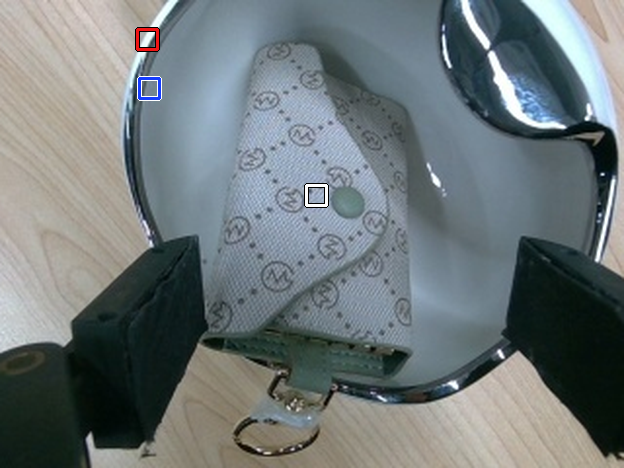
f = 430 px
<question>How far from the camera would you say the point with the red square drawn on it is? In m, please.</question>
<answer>0.104 meters.</answer>
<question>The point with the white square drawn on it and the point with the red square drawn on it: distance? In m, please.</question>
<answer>0.056 meters.</answer>
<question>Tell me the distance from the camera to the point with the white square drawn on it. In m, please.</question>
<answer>0.106 meters.</answer>
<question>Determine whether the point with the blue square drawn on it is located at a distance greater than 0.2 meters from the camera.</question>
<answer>No.</answer>
